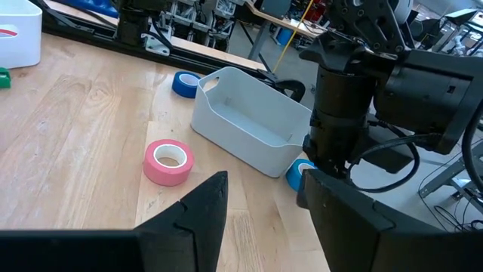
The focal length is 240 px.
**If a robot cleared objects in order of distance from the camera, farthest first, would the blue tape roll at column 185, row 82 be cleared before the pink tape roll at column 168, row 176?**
yes

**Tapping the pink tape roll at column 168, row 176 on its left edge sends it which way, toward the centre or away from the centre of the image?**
toward the centre

